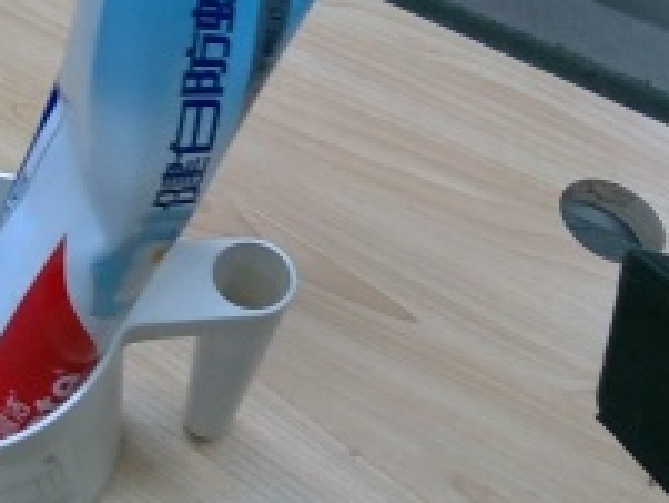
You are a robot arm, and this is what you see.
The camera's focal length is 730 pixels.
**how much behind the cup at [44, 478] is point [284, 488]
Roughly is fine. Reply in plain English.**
Along the depth axis, point [284, 488] lies beyond the cup at [44, 478] by 8cm.

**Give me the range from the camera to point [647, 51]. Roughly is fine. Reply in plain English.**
From where the picture was taken, point [647, 51] is about 154cm away.

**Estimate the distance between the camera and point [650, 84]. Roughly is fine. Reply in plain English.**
The depth of point [650, 84] is 147cm.

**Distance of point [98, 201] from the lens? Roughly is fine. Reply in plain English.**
Measured from the camera, point [98, 201] is 12cm away.

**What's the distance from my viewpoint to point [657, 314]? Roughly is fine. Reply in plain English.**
The distance from the camera to point [657, 314] is 9cm.

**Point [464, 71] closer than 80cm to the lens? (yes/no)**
Yes

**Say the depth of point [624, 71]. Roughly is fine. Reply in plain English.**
Point [624, 71] has a depth from the camera of 148cm.

